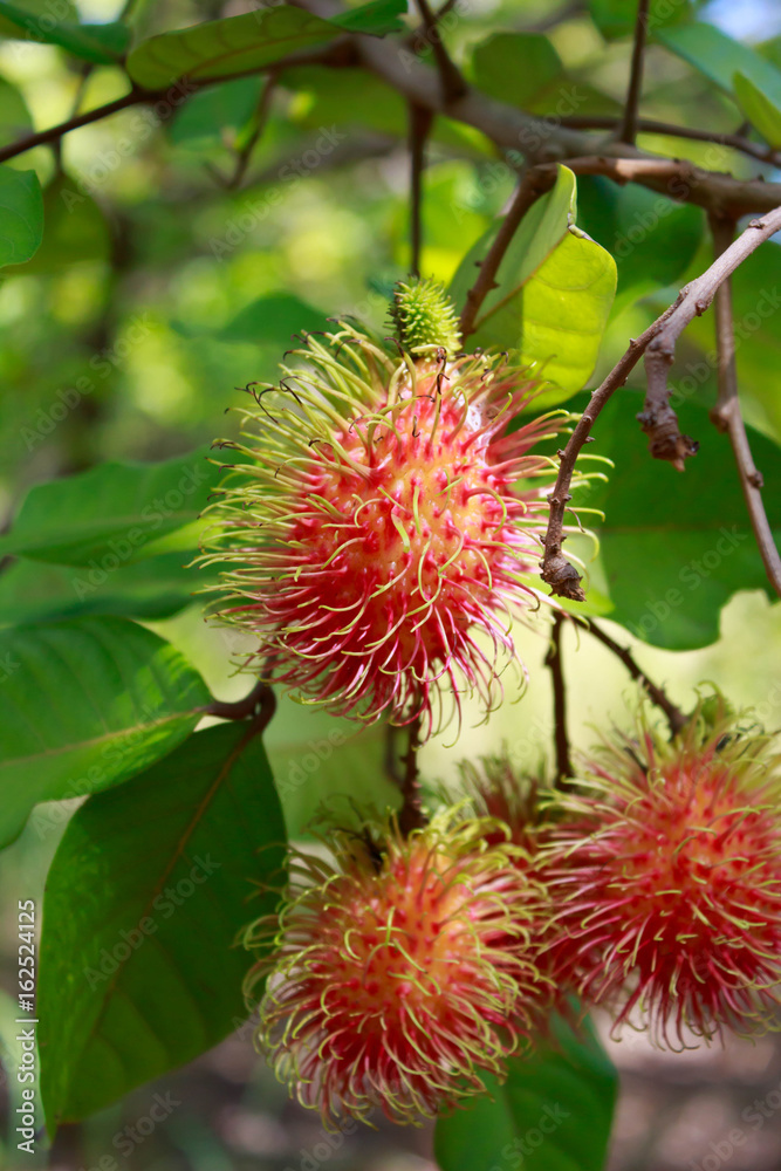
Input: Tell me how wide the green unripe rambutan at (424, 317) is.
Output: 0.9cm.
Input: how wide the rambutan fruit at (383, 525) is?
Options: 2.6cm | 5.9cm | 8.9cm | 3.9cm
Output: 5.9cm
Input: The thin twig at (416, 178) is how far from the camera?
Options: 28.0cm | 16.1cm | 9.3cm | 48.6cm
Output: 28.0cm
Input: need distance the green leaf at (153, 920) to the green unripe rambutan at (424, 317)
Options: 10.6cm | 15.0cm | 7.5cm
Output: 10.6cm
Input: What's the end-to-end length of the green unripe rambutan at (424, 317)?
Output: 1.3cm.
